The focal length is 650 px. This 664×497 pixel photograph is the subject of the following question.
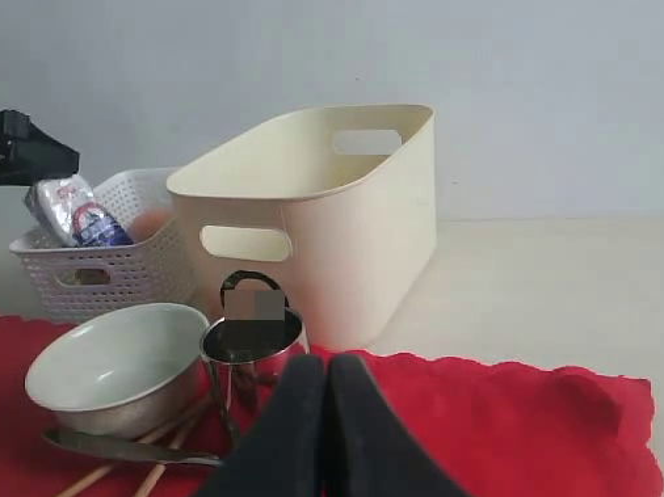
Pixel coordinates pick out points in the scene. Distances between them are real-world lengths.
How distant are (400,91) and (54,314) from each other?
0.376m

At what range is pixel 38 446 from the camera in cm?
42.4

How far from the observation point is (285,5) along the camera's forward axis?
23.66 inches

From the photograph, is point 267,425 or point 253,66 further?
point 253,66

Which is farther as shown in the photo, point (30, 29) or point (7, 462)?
point (30, 29)

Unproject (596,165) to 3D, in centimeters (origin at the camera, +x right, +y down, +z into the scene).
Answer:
(24.7, -7.8, 60.8)

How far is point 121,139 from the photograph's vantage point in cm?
72.4

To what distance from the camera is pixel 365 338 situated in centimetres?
48.2

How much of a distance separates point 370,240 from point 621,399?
17.6cm

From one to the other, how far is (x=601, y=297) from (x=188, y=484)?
33.2 cm

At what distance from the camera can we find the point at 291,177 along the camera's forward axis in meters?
0.631

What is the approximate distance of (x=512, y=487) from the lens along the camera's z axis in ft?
1.071

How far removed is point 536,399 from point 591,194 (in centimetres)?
31.3

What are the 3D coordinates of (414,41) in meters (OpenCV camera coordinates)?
(0.076, -0.191, 0.590)

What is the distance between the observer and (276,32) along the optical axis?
2.023ft

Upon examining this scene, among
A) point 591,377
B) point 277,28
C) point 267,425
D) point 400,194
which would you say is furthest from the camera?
point 277,28

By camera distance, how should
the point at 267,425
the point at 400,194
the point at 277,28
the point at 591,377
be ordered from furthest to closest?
1. the point at 277,28
2. the point at 400,194
3. the point at 591,377
4. the point at 267,425

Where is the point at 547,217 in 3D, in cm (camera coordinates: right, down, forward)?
(21.3, -3.1, 64.2)

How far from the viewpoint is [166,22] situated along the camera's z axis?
63.9 centimetres

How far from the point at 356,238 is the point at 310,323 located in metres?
0.075

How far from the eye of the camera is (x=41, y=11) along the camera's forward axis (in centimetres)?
66.6

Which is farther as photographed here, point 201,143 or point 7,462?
point 201,143

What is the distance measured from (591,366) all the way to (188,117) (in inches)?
18.33
